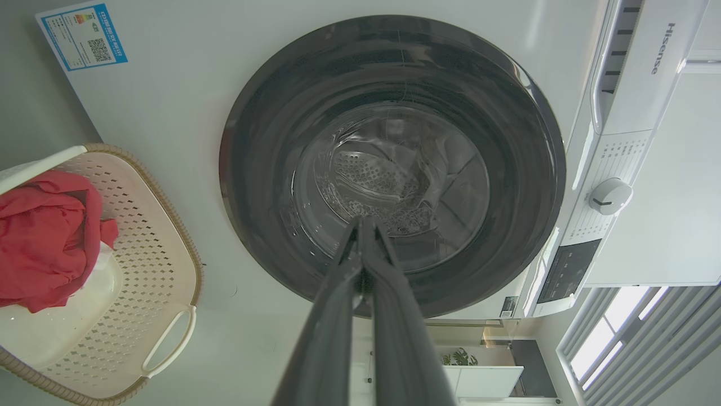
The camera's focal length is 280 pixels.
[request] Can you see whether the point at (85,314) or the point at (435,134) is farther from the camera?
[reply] The point at (85,314) lies farther out.
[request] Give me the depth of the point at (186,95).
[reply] The depth is 354 mm.
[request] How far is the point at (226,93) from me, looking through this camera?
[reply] About 349 mm.
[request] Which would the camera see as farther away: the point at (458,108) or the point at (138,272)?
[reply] The point at (138,272), I'd say.
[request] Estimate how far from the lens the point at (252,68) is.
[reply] About 333 mm.
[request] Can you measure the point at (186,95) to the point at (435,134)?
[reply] It comes to 330 mm.
